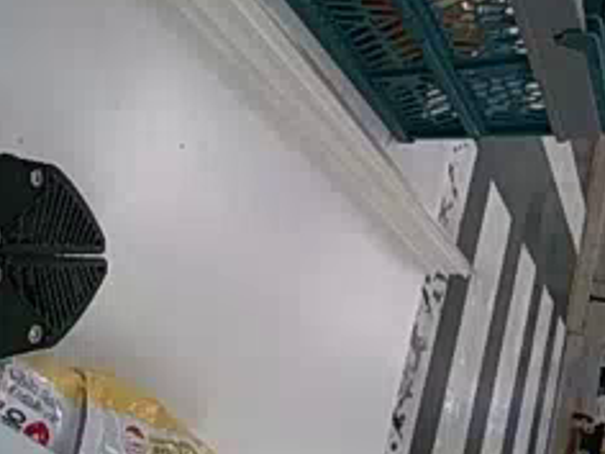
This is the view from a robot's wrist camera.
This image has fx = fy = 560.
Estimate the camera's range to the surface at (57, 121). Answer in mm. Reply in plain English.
From where the picture was taken, the surface at (57, 121) is about 223 mm away.
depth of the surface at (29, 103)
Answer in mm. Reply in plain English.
From the lens, the surface at (29, 103) is about 213 mm away.
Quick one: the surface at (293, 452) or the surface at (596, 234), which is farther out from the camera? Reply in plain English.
Measured from the camera, the farther of the surface at (596, 234) and the surface at (293, 452) is the surface at (596, 234).
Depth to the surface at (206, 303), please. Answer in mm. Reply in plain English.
In camera coordinates, the surface at (206, 303) has a depth of 301 mm.
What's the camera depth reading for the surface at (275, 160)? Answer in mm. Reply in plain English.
The surface at (275, 160) is at a depth of 340 mm.
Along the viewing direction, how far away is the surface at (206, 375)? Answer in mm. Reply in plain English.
The distance between the camera and the surface at (206, 375) comes out to 304 mm.
